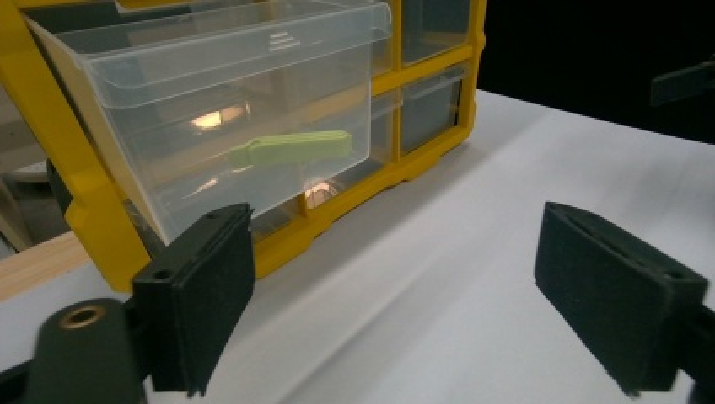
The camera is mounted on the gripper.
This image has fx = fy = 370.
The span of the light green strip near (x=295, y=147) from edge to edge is 0.6 inches.
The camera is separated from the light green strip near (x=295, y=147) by 6.6 inches.
